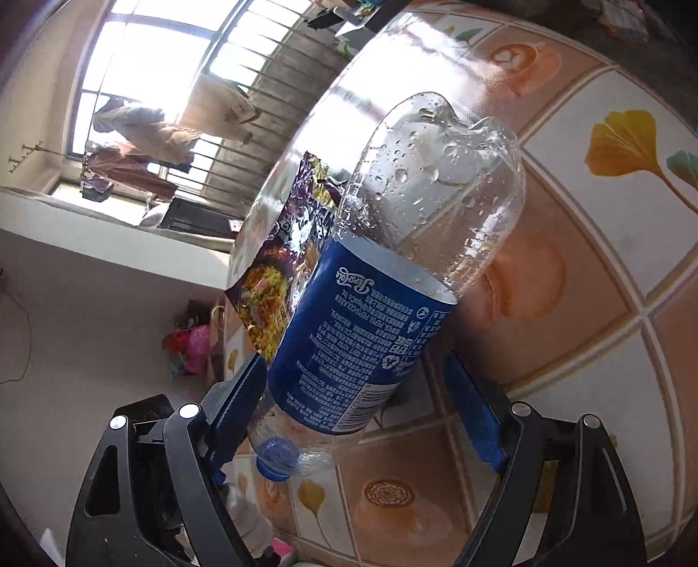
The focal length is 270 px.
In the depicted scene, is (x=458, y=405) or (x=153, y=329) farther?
(x=153, y=329)

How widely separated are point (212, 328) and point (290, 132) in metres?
1.819

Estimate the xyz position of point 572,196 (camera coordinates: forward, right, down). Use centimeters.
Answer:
(8.2, 9.5, -3.8)

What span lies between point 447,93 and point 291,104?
232.6 centimetres

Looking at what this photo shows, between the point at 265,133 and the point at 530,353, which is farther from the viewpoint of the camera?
the point at 265,133

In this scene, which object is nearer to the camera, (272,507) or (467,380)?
(467,380)

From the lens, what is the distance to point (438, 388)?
121mm

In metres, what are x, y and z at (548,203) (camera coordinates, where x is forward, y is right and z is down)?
(0.092, 0.087, -0.036)

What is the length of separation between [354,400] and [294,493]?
7.59 inches

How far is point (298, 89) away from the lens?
5.990ft

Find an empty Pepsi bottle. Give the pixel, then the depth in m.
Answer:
(392, 282), 0.085 m

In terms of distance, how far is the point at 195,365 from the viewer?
1.302 metres

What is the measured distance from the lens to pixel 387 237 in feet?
0.291

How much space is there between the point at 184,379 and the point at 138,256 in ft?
2.647

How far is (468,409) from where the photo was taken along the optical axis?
0.276 ft

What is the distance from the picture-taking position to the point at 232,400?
0.269 feet

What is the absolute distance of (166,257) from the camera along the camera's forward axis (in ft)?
4.176

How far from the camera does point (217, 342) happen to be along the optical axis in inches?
50.55

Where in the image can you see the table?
[612,282]
